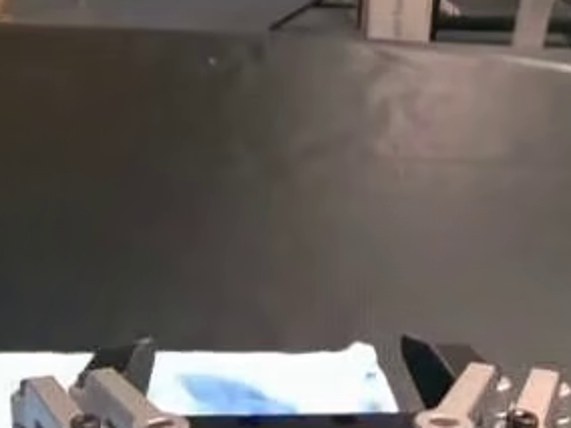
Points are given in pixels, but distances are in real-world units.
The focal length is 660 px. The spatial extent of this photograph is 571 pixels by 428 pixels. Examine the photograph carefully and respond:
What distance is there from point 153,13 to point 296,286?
241.0cm

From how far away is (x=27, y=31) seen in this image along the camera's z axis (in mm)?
524

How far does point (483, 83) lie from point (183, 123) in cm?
20.6

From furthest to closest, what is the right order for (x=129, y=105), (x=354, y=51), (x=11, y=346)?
1. (x=354, y=51)
2. (x=129, y=105)
3. (x=11, y=346)

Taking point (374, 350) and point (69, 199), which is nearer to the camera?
point (374, 350)

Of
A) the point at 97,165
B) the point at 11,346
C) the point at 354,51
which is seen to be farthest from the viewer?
the point at 354,51

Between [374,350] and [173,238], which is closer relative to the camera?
[374,350]

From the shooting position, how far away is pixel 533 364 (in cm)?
28.1

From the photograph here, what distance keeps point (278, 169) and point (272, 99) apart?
3.06 inches

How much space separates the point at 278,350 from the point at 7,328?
122 mm

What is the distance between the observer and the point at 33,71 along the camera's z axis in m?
0.47

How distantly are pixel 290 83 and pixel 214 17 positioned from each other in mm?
2151

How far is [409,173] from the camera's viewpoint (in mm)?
380

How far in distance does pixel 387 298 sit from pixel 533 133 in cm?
17.1

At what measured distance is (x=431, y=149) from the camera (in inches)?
15.64

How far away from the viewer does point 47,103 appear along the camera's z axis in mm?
440

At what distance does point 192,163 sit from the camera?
38.7cm

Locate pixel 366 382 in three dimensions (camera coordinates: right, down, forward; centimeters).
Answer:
(3.2, 6.6, 26.4)

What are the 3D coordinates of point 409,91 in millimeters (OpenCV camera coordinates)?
(83, -83, 448)

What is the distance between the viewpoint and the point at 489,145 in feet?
1.31

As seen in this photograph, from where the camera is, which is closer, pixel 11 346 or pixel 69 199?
pixel 11 346

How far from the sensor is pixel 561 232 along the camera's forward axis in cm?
34.3

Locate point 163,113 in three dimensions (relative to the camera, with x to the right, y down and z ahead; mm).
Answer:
(-80, -66, 428)
